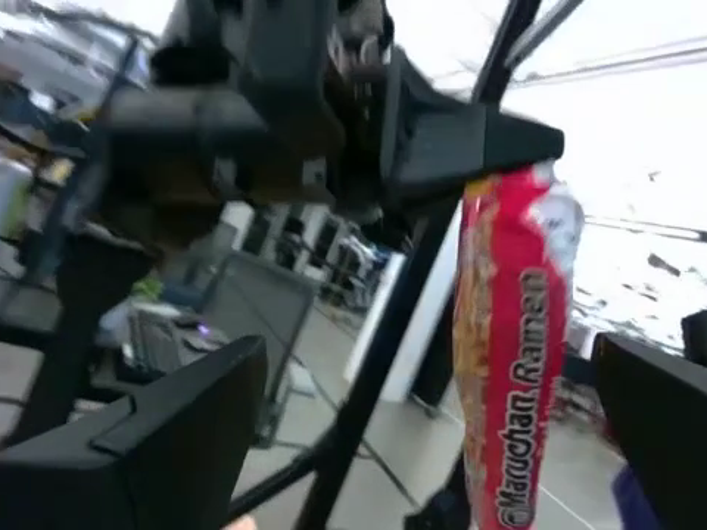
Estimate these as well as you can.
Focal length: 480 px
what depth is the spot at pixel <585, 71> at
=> 2.92 meters
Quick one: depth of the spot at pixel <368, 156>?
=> 0.19 meters
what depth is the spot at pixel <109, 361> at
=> 1.04 meters
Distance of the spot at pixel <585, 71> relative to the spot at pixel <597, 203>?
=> 1.28 meters
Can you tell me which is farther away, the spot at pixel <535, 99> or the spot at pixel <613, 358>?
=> the spot at pixel <535, 99>
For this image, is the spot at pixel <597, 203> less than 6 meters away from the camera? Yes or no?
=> yes
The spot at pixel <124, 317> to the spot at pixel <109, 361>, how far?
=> 0.29 meters
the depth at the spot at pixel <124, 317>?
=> 1.31 meters
